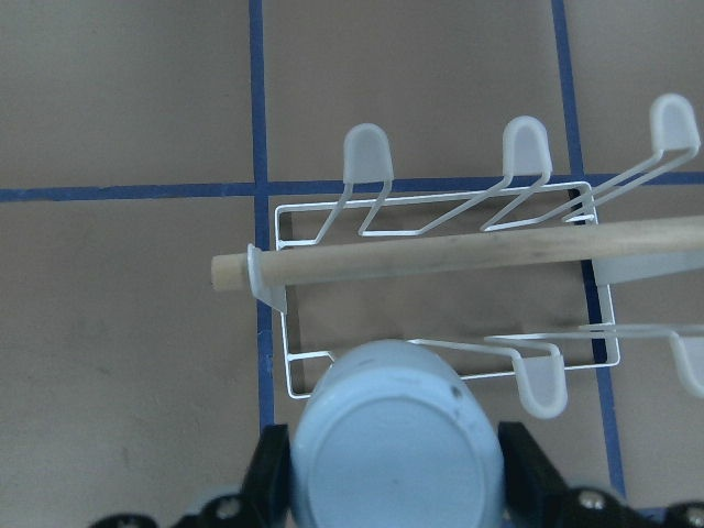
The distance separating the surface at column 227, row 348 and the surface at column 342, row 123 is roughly 7.2 in.
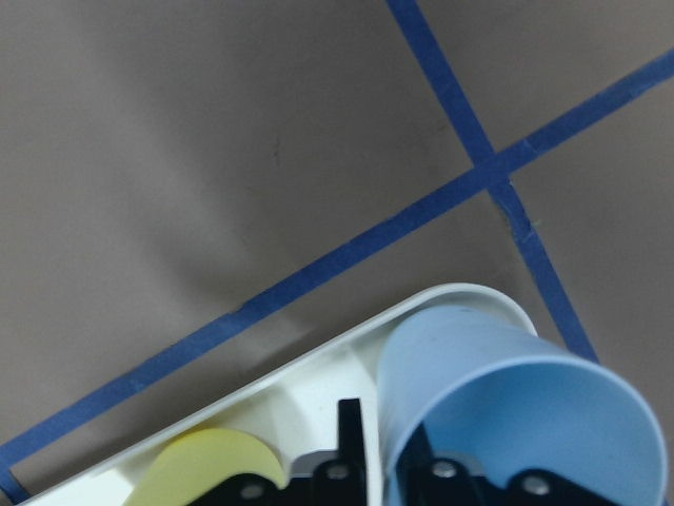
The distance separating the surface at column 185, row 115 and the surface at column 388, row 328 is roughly 4.6 in.
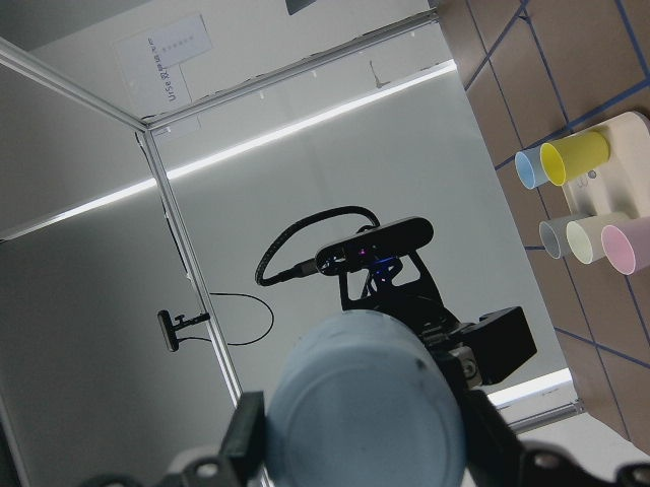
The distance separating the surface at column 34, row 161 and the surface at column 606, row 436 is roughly 116.5 in.
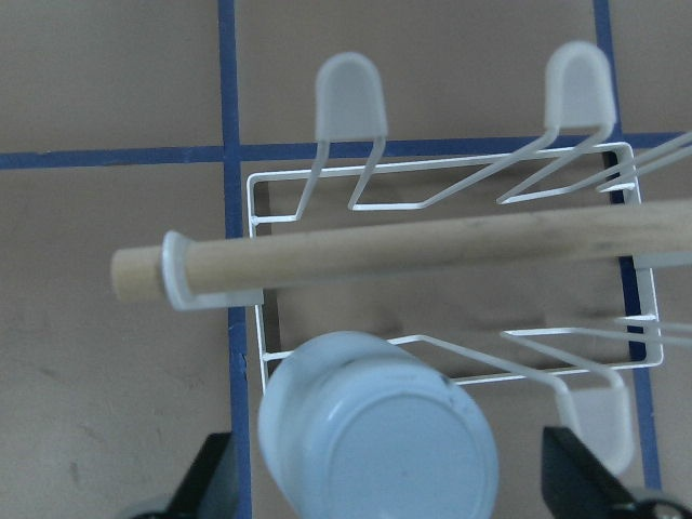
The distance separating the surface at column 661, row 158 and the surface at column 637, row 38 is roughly 3.1 in.
